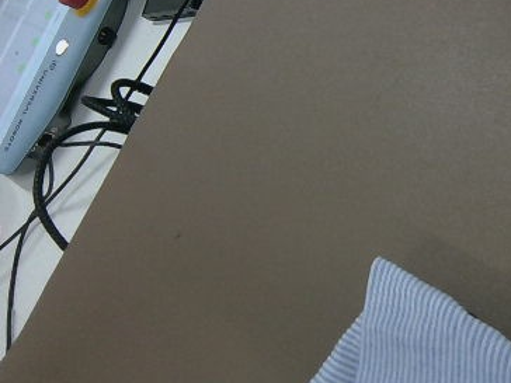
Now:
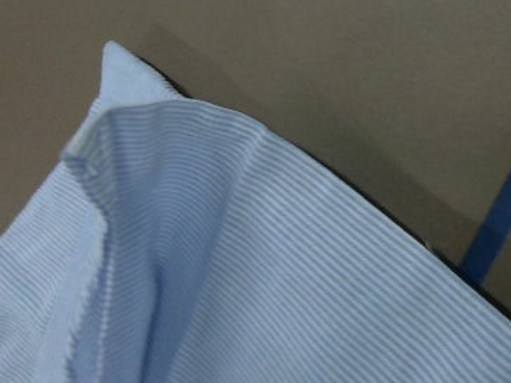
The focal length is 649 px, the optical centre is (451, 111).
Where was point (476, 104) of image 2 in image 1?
out of view
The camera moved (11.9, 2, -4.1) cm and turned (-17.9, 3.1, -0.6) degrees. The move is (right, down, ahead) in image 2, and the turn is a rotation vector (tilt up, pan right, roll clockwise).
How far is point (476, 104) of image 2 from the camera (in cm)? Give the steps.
In image 1: out of view, so can't triangulate
Depth by eye: about 22.0 cm
